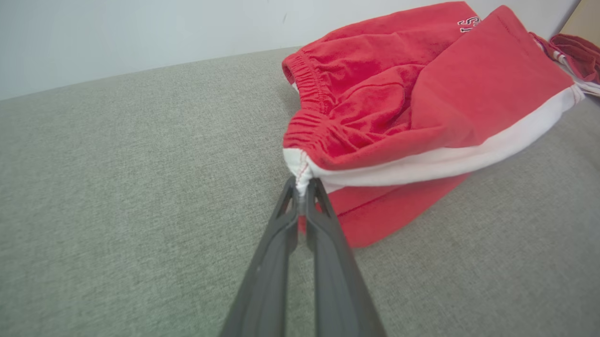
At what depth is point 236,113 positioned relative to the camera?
21.1 centimetres

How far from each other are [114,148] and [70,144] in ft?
0.133

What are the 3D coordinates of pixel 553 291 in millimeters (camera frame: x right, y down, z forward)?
(159, 77, 133)

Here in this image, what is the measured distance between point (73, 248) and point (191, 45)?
1.445 feet

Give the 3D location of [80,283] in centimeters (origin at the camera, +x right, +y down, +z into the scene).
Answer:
(-11.4, 6.0, 11.3)

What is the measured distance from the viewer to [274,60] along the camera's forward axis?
0.308m

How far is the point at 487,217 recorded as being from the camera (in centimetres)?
16.1

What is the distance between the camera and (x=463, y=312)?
0.121m

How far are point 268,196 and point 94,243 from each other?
4.07 inches

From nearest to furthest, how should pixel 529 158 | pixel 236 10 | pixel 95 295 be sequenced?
pixel 95 295
pixel 529 158
pixel 236 10

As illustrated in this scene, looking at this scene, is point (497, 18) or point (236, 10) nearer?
point (497, 18)

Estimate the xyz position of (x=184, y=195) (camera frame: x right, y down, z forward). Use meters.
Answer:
(-0.076, 0.017, 0.150)

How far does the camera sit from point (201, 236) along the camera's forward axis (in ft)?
0.437

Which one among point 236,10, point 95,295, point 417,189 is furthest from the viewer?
point 236,10

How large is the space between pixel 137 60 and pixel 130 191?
15.69 inches

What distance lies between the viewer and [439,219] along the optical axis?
0.157m

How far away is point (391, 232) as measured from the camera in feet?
0.483

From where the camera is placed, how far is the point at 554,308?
0.126 m

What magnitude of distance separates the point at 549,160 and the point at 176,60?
573 mm

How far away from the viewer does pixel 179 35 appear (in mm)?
431

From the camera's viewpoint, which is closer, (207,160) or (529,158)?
(207,160)

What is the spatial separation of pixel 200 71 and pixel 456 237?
0.990ft
